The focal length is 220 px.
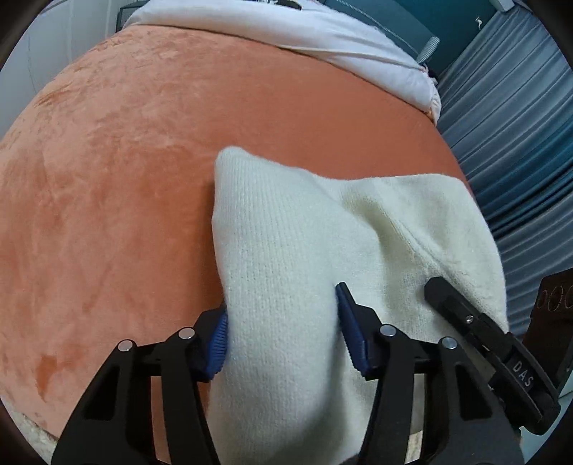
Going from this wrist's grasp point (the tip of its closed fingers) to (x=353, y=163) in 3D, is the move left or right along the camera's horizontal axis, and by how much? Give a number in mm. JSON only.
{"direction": "right", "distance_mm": 130}

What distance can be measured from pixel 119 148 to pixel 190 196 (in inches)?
5.27

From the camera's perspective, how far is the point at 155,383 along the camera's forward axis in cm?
14.0

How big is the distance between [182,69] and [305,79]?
0.339m

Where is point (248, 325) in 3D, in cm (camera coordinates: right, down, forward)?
(-1.8, 4.4, 9.8)

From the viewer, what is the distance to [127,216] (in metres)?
0.195

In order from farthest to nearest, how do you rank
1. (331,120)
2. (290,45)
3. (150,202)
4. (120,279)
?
(290,45) > (331,120) > (150,202) > (120,279)

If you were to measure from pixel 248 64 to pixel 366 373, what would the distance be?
623 mm

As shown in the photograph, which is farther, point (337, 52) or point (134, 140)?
point (337, 52)

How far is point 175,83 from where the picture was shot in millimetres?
309

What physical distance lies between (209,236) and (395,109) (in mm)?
958

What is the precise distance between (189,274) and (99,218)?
0.412ft

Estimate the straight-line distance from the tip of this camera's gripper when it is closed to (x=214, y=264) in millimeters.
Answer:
116

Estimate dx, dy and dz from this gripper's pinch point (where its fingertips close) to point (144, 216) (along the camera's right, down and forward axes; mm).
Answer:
(-155, -53, 74)

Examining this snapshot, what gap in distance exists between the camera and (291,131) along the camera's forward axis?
36.5 cm

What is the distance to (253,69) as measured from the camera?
432mm

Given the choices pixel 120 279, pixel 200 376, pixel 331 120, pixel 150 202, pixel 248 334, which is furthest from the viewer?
pixel 331 120

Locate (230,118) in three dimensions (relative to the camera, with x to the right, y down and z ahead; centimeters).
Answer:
(-9.3, -19.1, 32.1)

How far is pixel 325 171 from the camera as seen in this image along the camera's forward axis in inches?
13.84

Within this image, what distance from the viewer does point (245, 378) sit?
84 millimetres

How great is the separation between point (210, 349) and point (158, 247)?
16.6 cm

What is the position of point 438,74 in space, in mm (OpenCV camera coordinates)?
(1530, -1596, 1363)

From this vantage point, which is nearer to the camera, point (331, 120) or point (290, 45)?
point (331, 120)

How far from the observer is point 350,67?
717 mm

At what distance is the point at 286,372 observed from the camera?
8.5 centimetres

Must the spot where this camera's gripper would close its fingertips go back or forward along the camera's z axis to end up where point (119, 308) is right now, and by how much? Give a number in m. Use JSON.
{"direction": "forward", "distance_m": 0.025}

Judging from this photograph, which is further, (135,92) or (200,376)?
(135,92)
